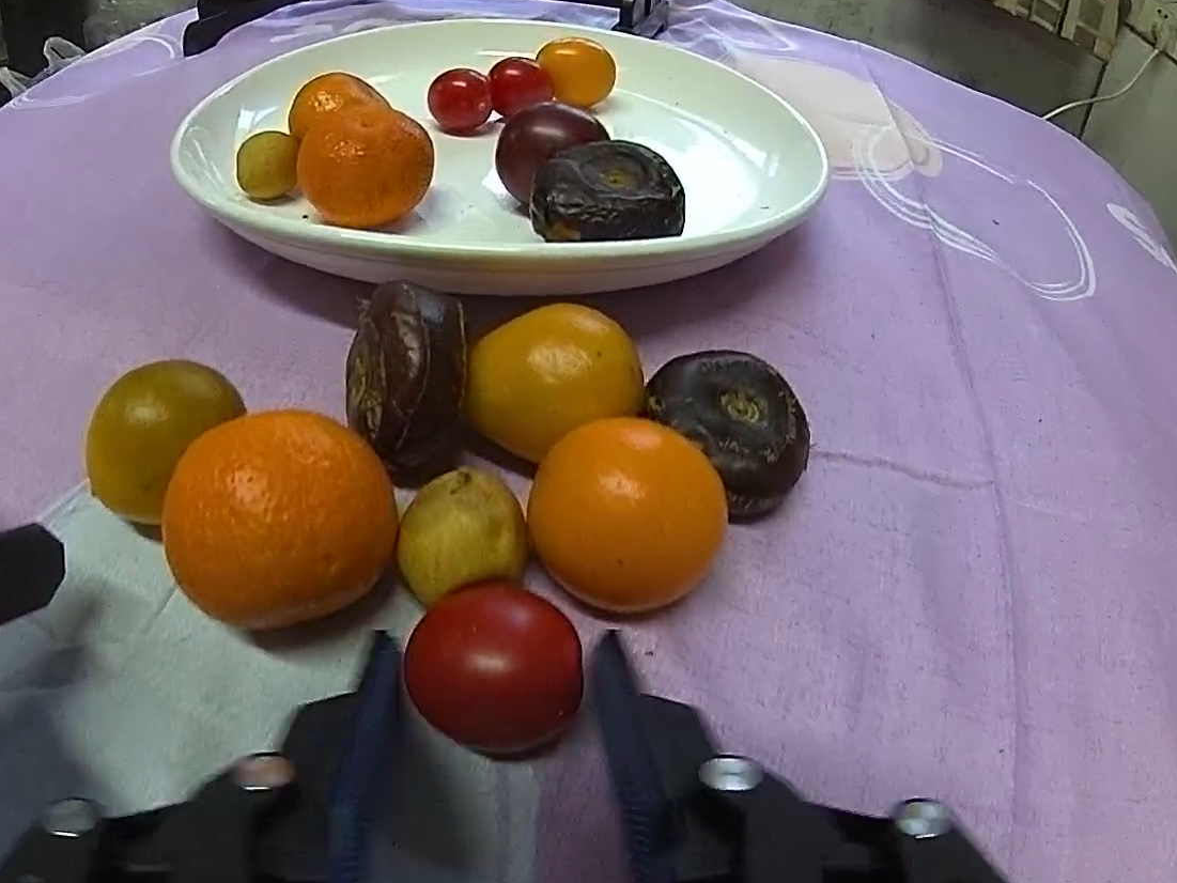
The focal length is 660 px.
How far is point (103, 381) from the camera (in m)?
0.175
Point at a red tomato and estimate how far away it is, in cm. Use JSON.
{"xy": [493, 667], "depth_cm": 10.3}
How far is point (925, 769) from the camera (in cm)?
11.0
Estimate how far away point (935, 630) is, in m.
0.129
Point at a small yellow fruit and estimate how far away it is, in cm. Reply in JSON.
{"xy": [461, 533], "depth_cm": 11.8}
